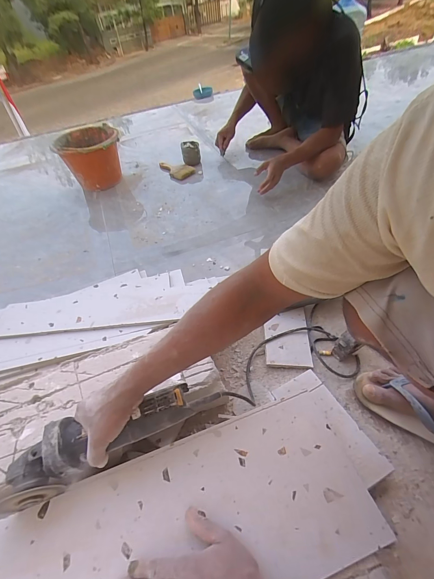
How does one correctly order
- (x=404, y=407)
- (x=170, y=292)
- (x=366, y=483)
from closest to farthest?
(x=366, y=483)
(x=404, y=407)
(x=170, y=292)

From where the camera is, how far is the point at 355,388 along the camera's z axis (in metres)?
0.570

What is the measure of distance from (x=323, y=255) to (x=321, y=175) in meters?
0.987

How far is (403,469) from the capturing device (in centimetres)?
48.6

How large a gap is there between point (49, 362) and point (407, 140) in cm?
69.8

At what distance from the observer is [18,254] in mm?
999

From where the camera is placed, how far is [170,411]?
431 mm

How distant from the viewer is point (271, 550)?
13.87 inches

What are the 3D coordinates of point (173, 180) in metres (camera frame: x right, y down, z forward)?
(-0.197, -0.489, 1.286)

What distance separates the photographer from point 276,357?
630 millimetres

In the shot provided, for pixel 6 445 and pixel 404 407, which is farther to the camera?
pixel 404 407

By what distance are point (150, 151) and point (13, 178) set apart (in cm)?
69.1

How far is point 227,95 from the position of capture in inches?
78.04

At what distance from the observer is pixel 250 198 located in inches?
42.90

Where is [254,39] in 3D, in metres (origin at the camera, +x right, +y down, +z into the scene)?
(0.106, -0.708, 0.815)

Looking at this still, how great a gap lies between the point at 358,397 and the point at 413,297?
0.390 m

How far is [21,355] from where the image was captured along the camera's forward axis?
63.1cm

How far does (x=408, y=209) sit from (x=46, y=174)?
5.253 feet

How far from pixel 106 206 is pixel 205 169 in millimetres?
472

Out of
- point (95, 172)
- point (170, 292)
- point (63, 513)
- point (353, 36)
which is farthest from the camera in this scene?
point (95, 172)

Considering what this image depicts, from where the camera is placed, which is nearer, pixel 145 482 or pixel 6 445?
pixel 145 482

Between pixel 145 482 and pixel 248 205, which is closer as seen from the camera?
pixel 145 482

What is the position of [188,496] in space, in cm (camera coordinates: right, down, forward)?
(-3.9, 28.7, 39.8)
